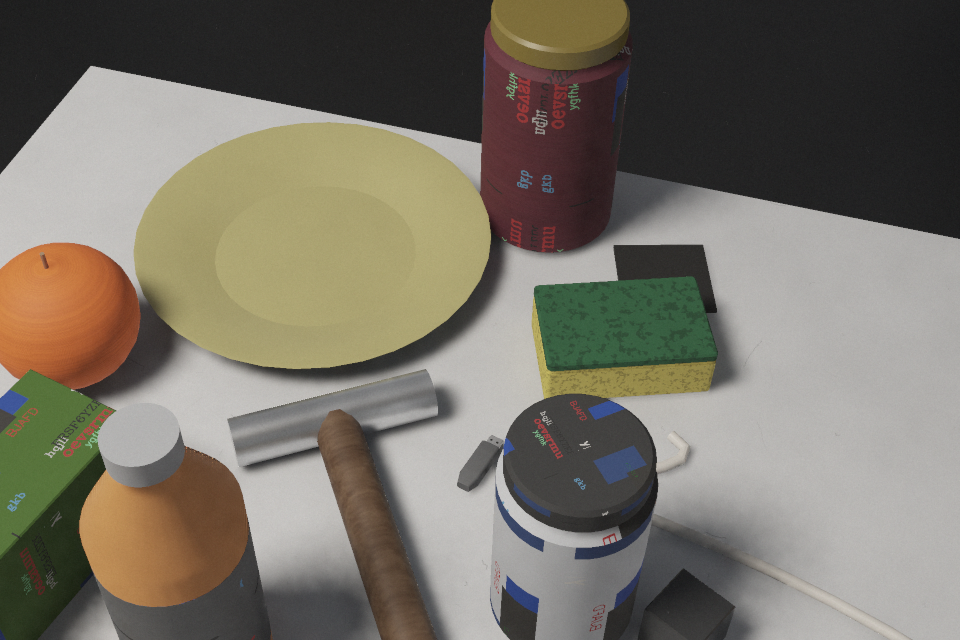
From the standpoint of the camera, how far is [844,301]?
76.3 cm

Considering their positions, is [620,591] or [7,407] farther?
[7,407]

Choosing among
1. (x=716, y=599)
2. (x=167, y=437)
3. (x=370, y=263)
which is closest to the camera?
(x=167, y=437)

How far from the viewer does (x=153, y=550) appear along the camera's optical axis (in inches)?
18.96

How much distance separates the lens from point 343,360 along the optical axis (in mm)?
697

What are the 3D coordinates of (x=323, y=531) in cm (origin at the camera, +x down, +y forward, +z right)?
(10.9, 64.5, -8.0)

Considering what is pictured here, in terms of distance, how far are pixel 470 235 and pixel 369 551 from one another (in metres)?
0.236

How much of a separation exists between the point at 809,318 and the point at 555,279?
154mm

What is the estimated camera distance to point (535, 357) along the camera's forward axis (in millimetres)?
728

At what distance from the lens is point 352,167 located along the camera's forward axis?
823 mm

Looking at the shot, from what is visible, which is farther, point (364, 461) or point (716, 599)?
point (364, 461)

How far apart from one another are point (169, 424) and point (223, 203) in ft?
1.145

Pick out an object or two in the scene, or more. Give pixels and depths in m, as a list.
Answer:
- jar [553, 119]: 0.702 m
- sponge [623, 338]: 0.694 m

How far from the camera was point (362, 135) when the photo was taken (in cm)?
83.2

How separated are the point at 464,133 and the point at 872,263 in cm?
141.1

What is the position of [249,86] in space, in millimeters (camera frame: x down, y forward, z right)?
(-412, 2218, -407)

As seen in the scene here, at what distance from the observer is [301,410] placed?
664 mm

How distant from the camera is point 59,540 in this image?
0.585 meters
